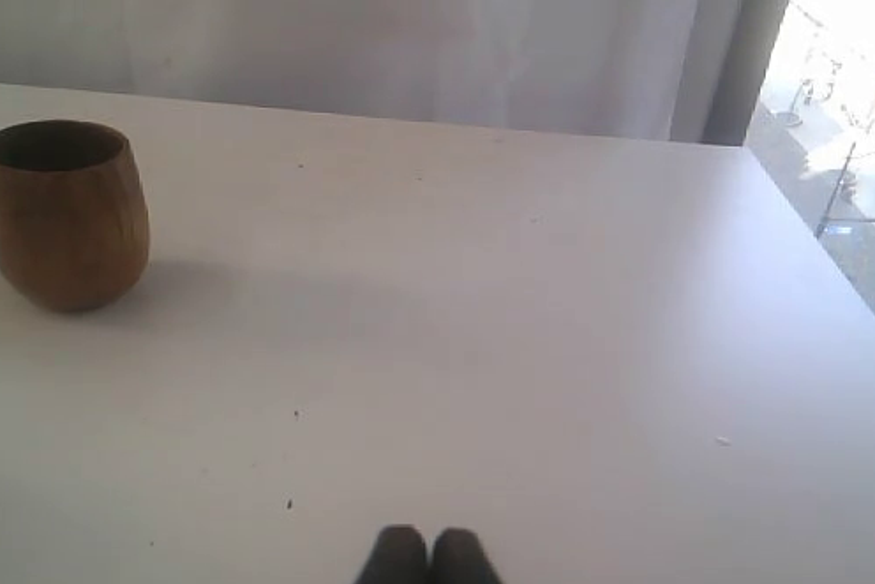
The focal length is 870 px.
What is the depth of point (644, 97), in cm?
75.8
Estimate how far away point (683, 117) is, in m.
0.781
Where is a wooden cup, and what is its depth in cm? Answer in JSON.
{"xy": [62, 193], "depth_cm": 39.6}
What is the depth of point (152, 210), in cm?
54.5
